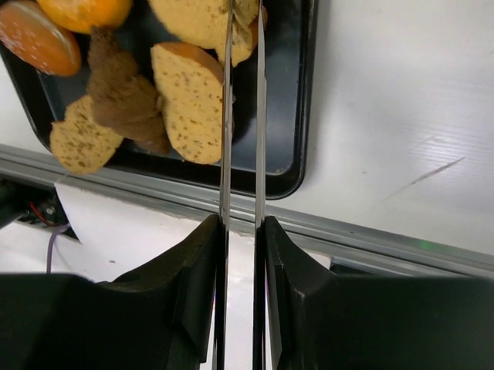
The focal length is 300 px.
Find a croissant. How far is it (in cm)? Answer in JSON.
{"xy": [126, 99], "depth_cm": 25.7}
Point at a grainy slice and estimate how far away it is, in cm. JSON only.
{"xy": [187, 73], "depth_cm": 25.5}
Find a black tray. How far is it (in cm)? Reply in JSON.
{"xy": [45, 94], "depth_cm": 36.4}
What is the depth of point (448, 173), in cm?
24.5
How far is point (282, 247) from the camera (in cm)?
10.0
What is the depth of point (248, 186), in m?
0.307
